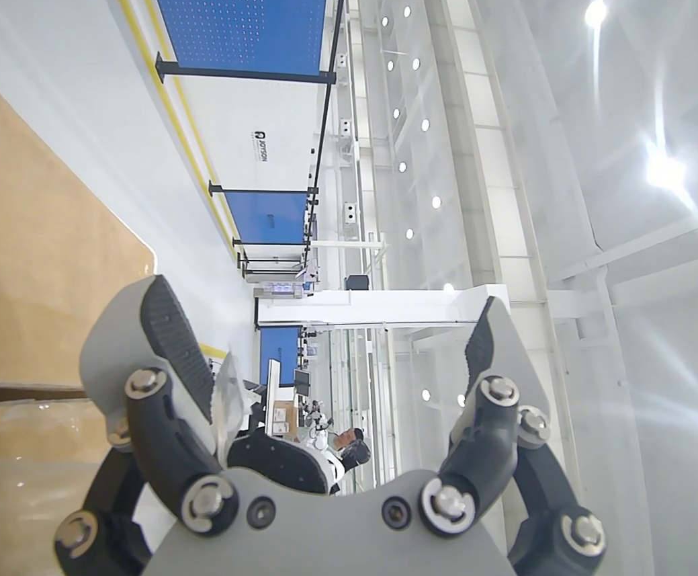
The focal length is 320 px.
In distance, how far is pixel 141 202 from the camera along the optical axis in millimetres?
1837

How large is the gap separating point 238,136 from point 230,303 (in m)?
2.466

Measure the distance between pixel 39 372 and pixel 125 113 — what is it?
2.060 metres

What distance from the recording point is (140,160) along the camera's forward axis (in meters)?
1.804

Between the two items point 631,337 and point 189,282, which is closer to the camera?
point 189,282

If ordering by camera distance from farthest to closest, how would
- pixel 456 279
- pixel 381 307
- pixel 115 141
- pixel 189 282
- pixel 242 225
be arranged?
1. pixel 456 279
2. pixel 381 307
3. pixel 242 225
4. pixel 189 282
5. pixel 115 141

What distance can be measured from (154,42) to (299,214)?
88.23 inches

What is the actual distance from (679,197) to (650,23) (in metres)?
2.410

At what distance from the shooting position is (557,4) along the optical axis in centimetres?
556.9

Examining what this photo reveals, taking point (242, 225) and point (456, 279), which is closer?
point (242, 225)

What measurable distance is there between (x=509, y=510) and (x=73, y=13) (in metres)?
8.766

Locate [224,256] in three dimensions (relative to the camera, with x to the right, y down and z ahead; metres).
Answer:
(-1.611, -0.413, 4.077)

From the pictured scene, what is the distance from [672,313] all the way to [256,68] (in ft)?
17.747

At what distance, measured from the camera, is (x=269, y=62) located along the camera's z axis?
199.4cm

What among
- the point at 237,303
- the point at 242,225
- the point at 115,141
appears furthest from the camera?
the point at 237,303

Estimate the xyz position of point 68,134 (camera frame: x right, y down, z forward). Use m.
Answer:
(-1.125, -0.617, 1.168)

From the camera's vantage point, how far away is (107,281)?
0.197m

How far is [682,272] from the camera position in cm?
385.3

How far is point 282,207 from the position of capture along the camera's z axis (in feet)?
12.164

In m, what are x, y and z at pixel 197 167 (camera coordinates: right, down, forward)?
(-1.379, -1.098, 2.806)

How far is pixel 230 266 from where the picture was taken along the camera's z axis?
4.493 metres

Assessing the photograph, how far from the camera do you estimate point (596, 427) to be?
198.58 inches

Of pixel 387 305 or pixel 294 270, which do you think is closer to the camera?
pixel 294 270
